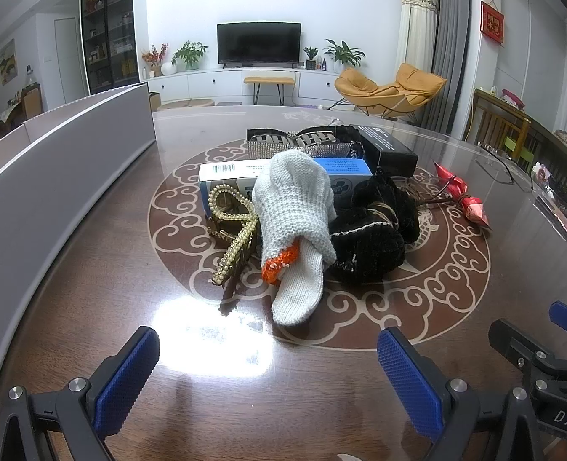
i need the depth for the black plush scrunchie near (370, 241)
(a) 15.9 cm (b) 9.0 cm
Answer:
a
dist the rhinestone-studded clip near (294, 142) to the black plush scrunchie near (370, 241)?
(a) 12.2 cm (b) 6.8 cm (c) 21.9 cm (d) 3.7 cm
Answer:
a
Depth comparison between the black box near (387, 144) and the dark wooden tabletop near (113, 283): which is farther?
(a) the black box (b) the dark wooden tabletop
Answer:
a
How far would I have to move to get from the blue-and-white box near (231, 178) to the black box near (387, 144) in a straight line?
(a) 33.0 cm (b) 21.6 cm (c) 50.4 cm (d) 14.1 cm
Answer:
b
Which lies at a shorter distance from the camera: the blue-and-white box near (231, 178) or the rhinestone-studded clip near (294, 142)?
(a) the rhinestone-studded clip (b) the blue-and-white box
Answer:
b
